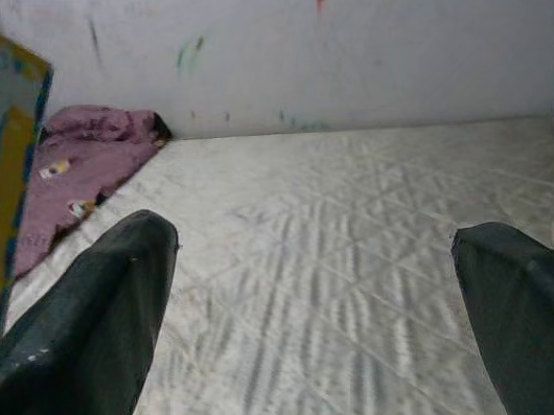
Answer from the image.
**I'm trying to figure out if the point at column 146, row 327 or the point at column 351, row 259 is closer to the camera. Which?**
point at column 146, row 327

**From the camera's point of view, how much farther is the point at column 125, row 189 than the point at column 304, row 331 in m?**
0.545

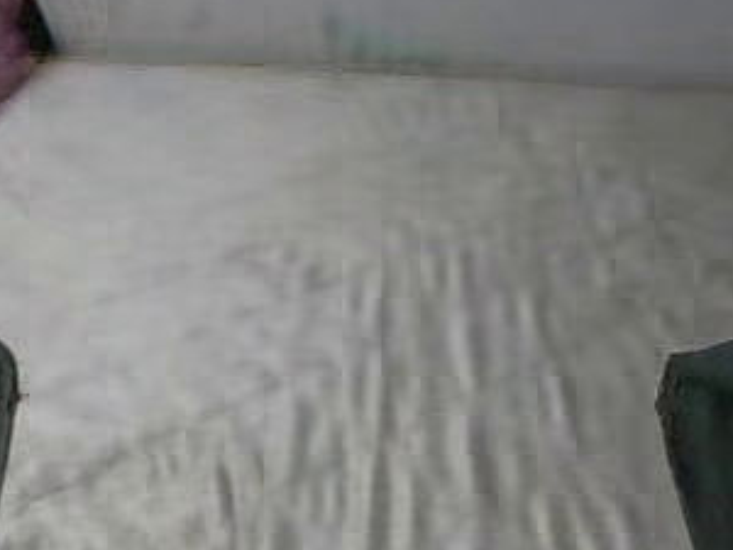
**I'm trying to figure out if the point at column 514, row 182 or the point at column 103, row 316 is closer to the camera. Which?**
point at column 103, row 316

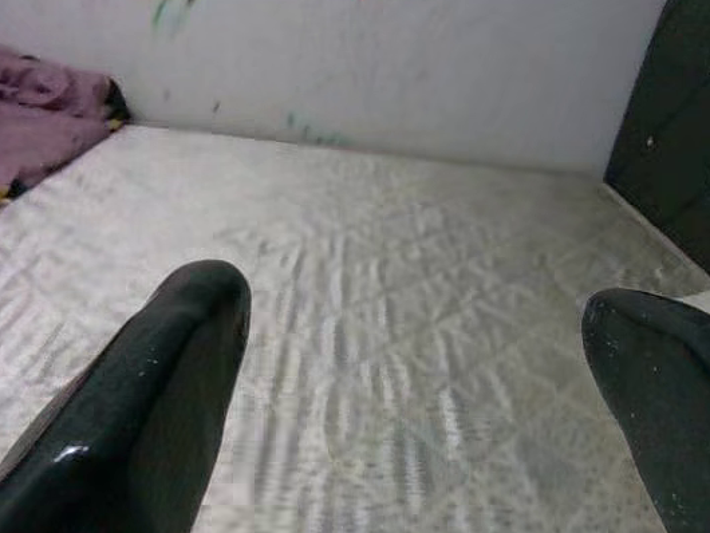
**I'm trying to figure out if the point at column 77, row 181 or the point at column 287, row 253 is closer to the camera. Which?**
point at column 287, row 253

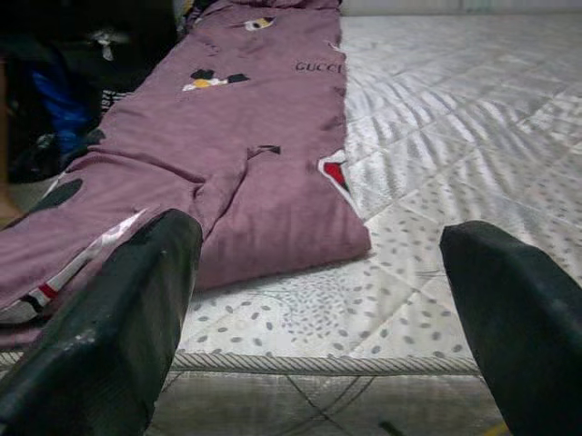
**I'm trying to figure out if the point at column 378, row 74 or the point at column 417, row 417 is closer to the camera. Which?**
point at column 417, row 417

